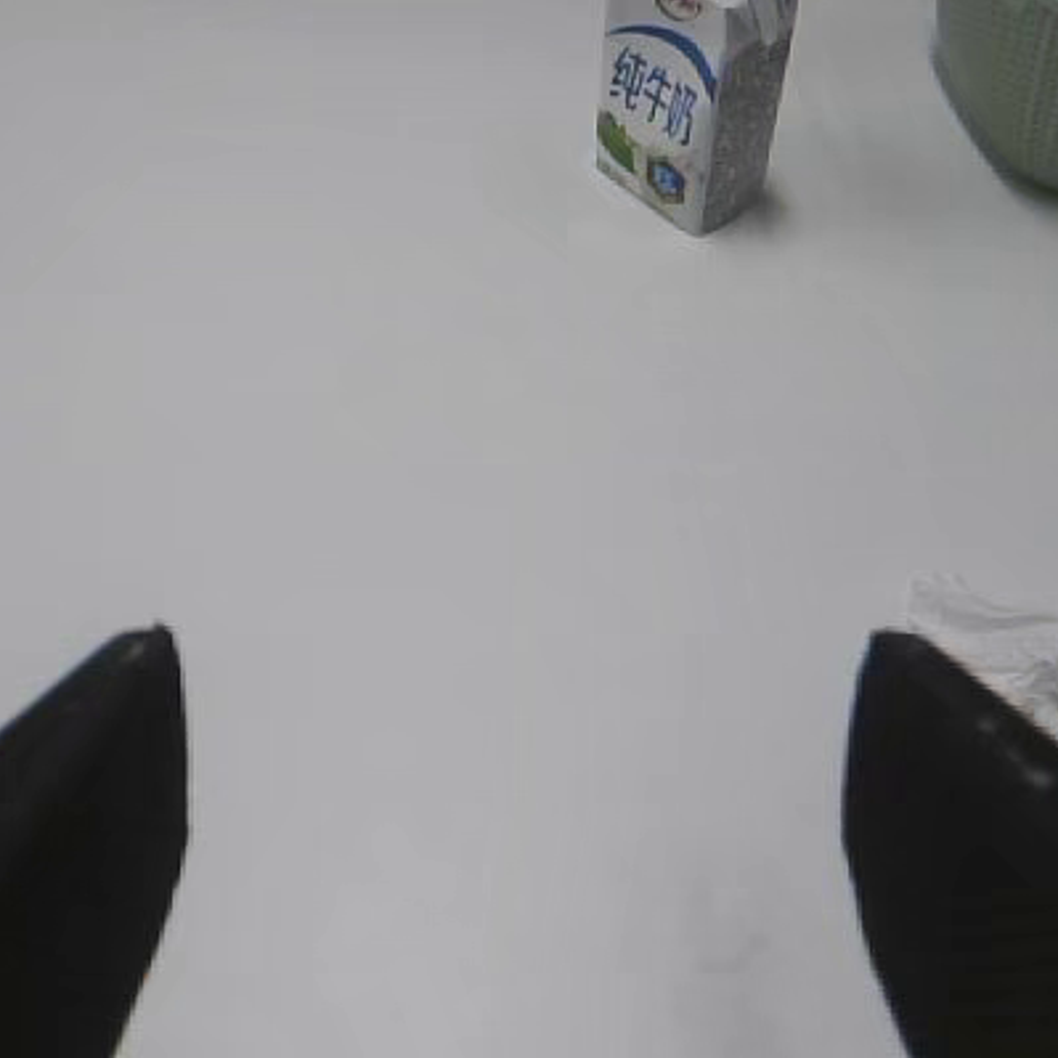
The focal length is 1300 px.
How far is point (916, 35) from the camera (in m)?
0.614
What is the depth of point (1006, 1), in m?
0.498
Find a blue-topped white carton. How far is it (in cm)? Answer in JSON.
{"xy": [704, 3], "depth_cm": 45.6}
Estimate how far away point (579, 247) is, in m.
0.518
